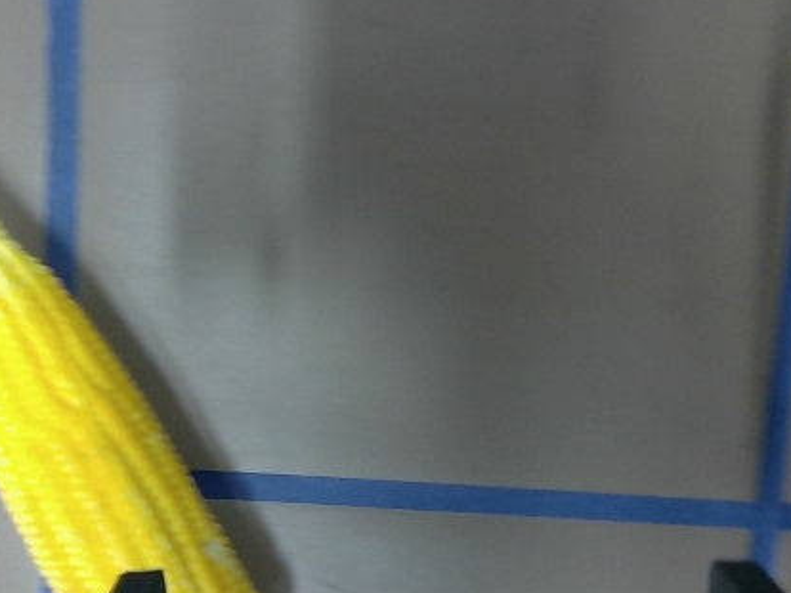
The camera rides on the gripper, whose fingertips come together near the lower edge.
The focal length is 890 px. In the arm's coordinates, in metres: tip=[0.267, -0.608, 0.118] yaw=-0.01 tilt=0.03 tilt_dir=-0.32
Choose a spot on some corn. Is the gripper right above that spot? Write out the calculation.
Corn: pixel (88, 456)
Spot straight below the gripper: (394, 403)
Offset right in the picture ≈ -0.089 m
Offset up in the picture ≈ -0.006 m
Picture right, in the arm's axes = (cos(yaw), sin(yaw)) = (cos(-0.01), sin(-0.01)) = (1.000, -0.010)
Picture up, in the arm's axes = (-sin(yaw), cos(yaw)) = (0.010, 1.000)
Move = offset right × picture right + offset up × picture up = -0.089 × (1.000, -0.010) + (-0.006) × (0.010, 1.000) = (-0.089, -0.005) m
Target = tip + move = (0.267, -0.608) + (-0.089, -0.005) = (0.178, -0.613) m
Length of the move = √((-0.089)² + (-0.005)²) = 0.089 m
Lined up (within 0.02 m)? 0.089 ≥ 0.02, so no
